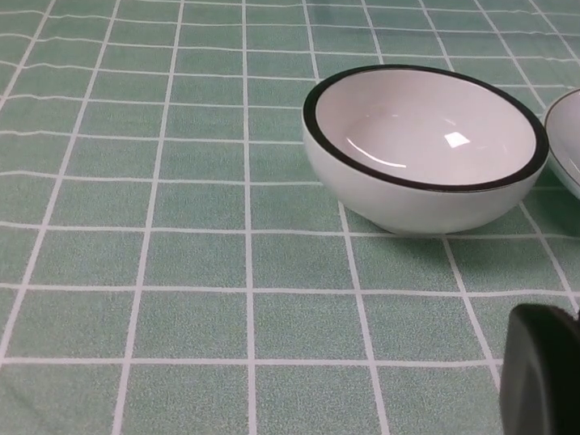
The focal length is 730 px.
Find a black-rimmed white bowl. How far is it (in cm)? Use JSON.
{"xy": [423, 142], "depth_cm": 37.4}
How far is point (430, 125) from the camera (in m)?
0.379
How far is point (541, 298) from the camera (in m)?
0.322
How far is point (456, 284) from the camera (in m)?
0.326
